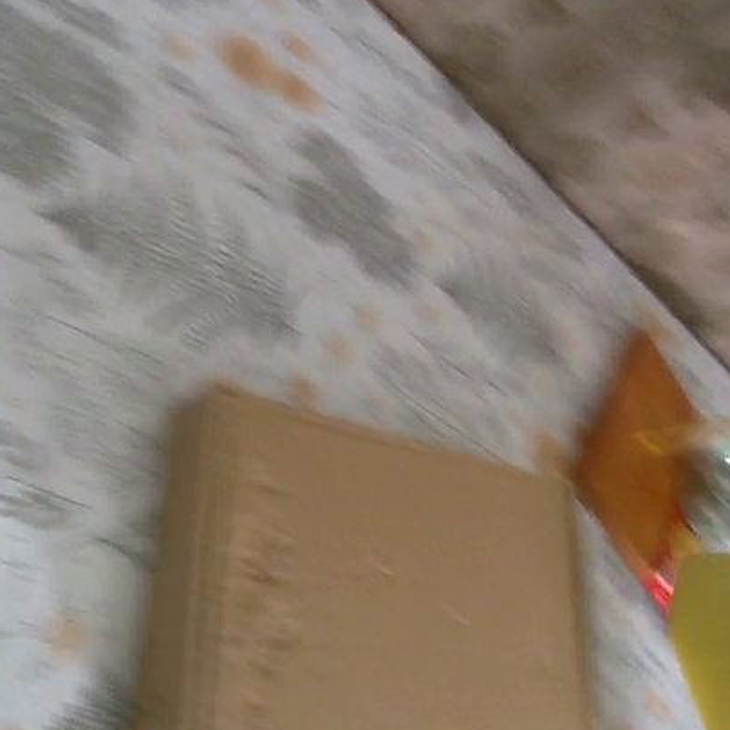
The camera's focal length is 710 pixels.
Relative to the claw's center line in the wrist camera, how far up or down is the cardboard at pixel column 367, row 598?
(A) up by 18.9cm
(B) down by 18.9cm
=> (B) down by 18.9cm
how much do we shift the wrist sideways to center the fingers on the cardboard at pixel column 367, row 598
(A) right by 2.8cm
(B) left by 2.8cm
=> (A) right by 2.8cm
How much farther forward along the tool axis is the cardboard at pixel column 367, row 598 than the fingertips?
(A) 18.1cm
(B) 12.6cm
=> (A) 18.1cm
